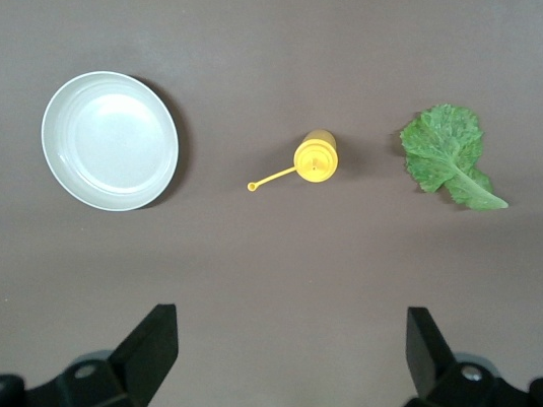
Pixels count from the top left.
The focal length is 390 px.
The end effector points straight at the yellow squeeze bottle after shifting 0.007m right and 0.048m up.
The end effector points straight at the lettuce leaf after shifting 0.181m right and 0.061m up.
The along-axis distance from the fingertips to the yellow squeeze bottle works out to 0.260m.
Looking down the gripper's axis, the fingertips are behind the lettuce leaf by 0.385m.
